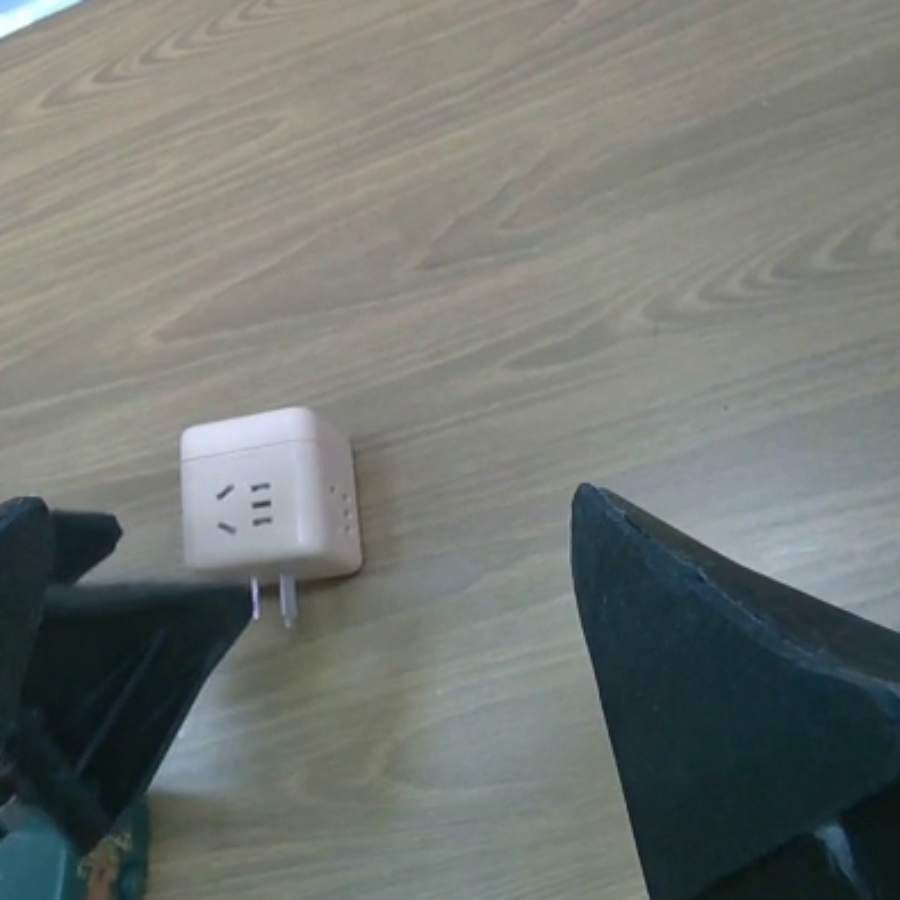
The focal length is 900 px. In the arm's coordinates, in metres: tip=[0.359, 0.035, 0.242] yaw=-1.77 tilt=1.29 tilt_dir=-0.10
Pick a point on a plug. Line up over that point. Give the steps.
Plug: at (272, 511)
Going straight down, the gripper lands at: (525, 659)
Gap right in the picture ≈ -0.077 m
Gap up in the picture ≈ 0.049 m
Picture right, in the arm's axes = (cos(yaw), sin(yaw)) = (cos(-1.77), sin(-1.77)) = (-0.198, -0.980)
Picture up, in the arm's axes = (-sin(yaw), cos(yaw)) = (0.980, -0.198)
Move = gap right · picture right + gap up · picture up = -0.077 · (-0.198, -0.980) + 0.049 · (0.980, -0.198) = (0.063, 0.066) m
Target = tip + move = (0.359, 0.035) + (0.063, 0.066) = (0.422, 0.101) m
Distance to move = √(0.063² + 0.066²) = 0.091 m
Lined up before the move (within 0.02 m)? 0.091 ≥ 0.02, so no
